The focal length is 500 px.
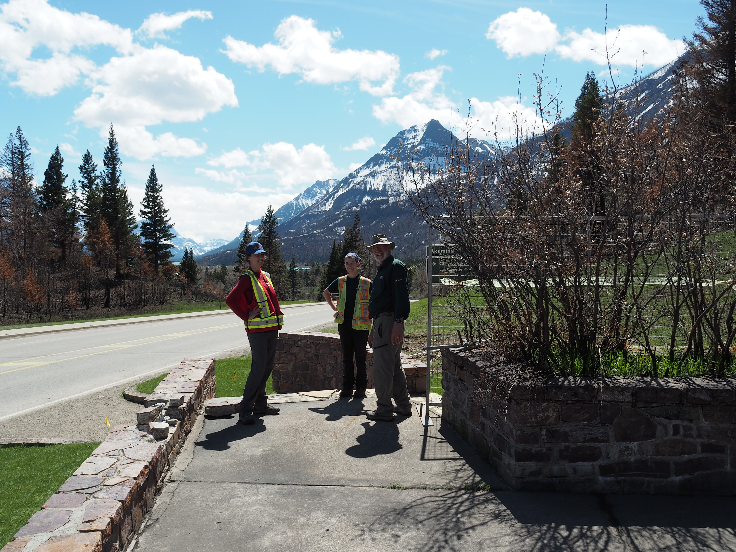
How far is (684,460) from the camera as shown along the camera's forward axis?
355 cm

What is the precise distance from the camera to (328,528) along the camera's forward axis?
3.14 m

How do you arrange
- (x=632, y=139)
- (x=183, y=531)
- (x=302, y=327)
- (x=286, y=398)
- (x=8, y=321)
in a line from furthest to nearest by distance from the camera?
(x=8, y=321)
(x=302, y=327)
(x=286, y=398)
(x=632, y=139)
(x=183, y=531)

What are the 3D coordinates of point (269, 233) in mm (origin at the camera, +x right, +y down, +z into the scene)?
(-13455, -5798, 68125)

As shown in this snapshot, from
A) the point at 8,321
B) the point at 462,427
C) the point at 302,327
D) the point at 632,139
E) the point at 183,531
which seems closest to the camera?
the point at 183,531

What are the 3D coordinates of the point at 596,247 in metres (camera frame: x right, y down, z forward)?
(1.90, -0.24, 4.15)

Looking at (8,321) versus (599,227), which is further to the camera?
(8,321)

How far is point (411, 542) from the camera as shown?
9.77ft

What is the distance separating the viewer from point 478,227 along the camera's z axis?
177 inches

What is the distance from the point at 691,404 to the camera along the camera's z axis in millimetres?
3521

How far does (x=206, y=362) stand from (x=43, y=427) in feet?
7.08

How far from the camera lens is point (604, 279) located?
419 centimetres

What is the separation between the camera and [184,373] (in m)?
6.73

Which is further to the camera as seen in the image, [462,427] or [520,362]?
[462,427]

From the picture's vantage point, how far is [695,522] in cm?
317

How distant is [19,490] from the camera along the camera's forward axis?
4.05 meters

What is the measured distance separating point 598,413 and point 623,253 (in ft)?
4.46

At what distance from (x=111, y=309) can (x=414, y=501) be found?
42.0 m

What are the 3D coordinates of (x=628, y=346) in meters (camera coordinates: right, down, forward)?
(2.35, 0.64, 4.52)

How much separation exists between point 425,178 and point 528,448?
8.37 feet

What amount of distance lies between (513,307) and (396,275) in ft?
4.43

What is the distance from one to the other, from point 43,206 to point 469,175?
61645 mm

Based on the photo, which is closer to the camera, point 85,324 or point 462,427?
point 462,427
